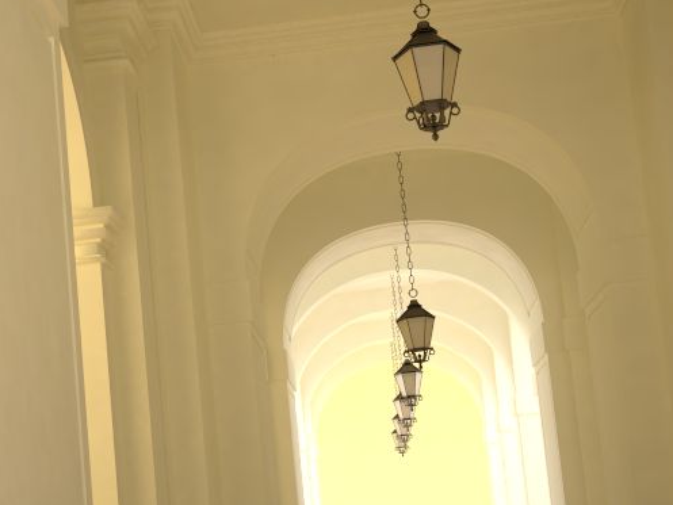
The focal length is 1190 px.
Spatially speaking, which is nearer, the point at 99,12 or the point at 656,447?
the point at 99,12

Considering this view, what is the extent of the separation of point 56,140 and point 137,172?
613 cm

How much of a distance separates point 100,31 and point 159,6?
972mm

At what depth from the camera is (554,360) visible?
16335 mm

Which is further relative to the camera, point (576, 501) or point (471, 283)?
point (471, 283)

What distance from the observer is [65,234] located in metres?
4.84

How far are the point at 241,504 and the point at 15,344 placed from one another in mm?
8017

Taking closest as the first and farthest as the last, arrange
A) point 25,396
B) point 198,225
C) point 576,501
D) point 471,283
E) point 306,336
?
1. point 25,396
2. point 198,225
3. point 576,501
4. point 471,283
5. point 306,336

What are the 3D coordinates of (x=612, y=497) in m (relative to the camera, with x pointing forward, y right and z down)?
(12.58, 2.95, 2.62)

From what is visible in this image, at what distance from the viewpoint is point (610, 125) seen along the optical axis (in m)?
12.4

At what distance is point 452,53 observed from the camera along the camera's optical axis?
8.76m

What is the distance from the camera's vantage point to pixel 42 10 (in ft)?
16.1

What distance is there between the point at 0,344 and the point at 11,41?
48.2 inches

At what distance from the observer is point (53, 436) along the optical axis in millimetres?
4228

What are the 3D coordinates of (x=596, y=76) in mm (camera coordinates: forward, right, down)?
(12499, 2624, -1749)

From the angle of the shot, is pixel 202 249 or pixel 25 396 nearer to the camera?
pixel 25 396

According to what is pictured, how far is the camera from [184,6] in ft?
38.7

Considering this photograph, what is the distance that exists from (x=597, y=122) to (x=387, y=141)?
234 centimetres

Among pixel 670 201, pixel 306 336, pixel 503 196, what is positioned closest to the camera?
pixel 670 201

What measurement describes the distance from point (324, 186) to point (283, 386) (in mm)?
2909

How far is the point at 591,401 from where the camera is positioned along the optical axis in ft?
52.7

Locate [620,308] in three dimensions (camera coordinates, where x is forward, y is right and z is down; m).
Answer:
(11.93, 2.81, 0.57)

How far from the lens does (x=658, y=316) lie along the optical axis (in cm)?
1189
